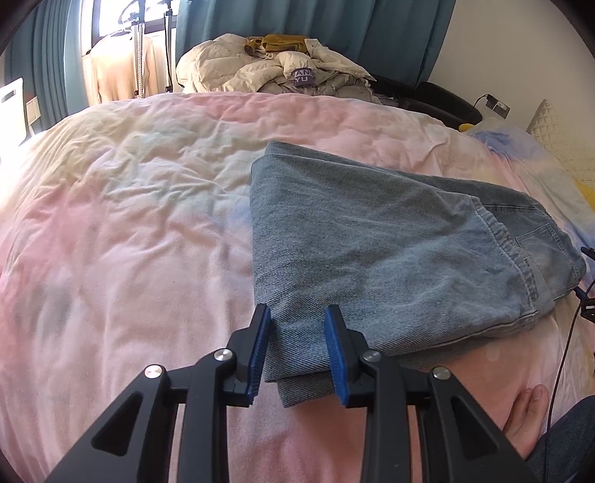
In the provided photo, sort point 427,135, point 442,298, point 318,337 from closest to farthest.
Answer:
point 318,337
point 442,298
point 427,135

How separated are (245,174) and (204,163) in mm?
56

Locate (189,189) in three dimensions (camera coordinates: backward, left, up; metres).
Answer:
(-0.224, 0.112, 0.055)

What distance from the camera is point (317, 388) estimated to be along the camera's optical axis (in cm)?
10.5

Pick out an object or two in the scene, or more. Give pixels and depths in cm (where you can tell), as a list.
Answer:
- black cable (567, 346)
- bed (122, 239): 16.6 cm
- rack (140, 59)

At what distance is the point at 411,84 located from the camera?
136.9 centimetres

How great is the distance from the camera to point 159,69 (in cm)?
78.0

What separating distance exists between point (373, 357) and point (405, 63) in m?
1.91

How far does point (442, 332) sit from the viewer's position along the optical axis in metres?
0.13

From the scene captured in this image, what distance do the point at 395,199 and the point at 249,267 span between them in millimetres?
153

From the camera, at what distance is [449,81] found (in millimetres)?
1142

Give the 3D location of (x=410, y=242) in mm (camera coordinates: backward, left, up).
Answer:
(-189, -98, 0)

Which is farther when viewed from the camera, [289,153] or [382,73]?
[382,73]

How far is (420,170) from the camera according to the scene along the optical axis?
0.35 metres

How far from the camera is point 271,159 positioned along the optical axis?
21.9 cm

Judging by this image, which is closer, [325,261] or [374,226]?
[325,261]

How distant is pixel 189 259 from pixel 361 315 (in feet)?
0.43

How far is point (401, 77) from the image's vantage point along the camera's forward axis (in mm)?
1318
